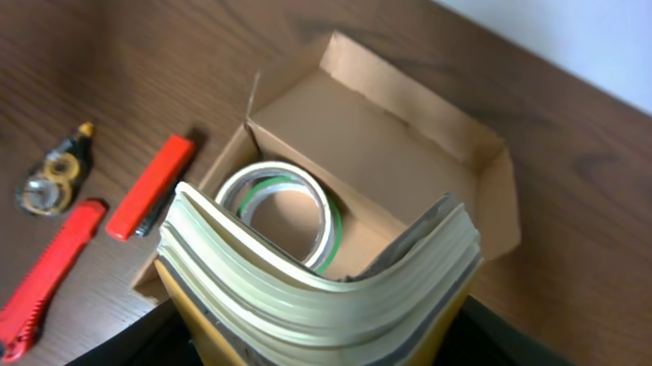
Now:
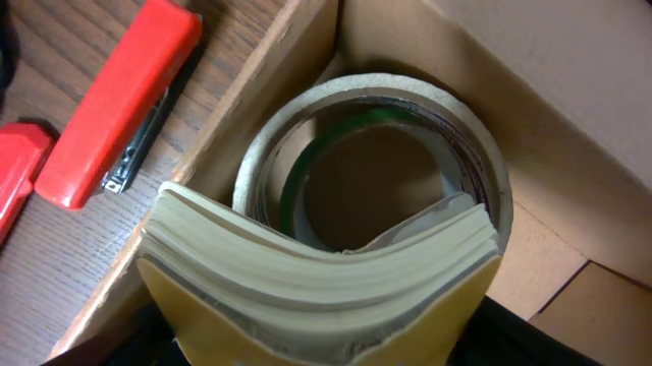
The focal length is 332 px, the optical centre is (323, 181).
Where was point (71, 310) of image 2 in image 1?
[101, 319]
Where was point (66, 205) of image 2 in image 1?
[121, 237]
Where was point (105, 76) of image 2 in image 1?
[147, 172]
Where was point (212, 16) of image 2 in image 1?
[200, 141]
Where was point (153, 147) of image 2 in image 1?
[163, 210]
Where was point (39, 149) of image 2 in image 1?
[98, 214]
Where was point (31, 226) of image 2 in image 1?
[83, 263]
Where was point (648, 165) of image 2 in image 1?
[361, 189]
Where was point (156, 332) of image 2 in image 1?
on the gripper
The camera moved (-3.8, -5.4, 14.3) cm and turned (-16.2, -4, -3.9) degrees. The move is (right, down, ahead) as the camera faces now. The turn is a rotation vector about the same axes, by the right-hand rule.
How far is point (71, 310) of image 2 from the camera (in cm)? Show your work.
Same point in image 1: (101, 319)
Lens distortion: small
Corrected for the turn = (101, 319) rotated by (16.2, 4, 3.9) degrees = (141, 202)
Shift in y = 202 - 310 = -108 px
Pixels from centre = 202 - 181 = 21 px
Depth = (focal length * move down - pixels from centre * move ahead) / shift = (332 * (-5.4) - 21 * 14.3) / (-108) = (-1792.8 - 300.3) / (-108) = -2093.1 / (-108) = 19.4 cm
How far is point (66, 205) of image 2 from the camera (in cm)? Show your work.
Same point in image 1: (121, 237)
Lens distortion: small
Corrected for the turn = (121, 237) rotated by (16.2, 4, 3.9) degrees = (152, 130)
Shift in x = 152 - 66 = 86 px
Pixels from centre = 152 - 323 = -171 px
Depth = (focal length * move right - pixels from centre * move ahead) / shift = (332 * (-3.8) - (-171) * 14.3) / 86 = (-1261.6 - (-2445.3)) / 86 = 1183.7 / 86 = 13.8 cm
